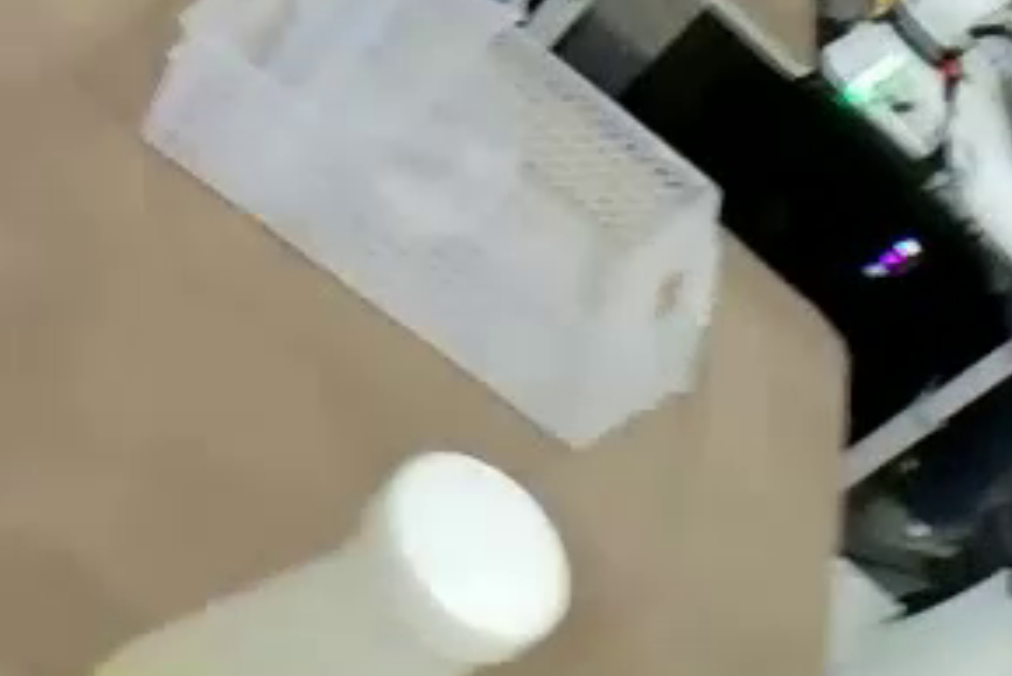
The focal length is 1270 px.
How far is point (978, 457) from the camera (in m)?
2.471
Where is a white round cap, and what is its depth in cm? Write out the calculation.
Position in the image: (477, 555)
Edge pixels: (425, 457), (521, 648)
Apparent span = √((521 - 425)² + (648 - 457)²) = 214 px
Real span ≈ 5.2 cm
Depth = focal length · real span / apparent span = 1270 · 5.2 / 214 = 30.9 cm
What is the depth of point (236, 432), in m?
0.503
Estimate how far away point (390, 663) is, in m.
0.306
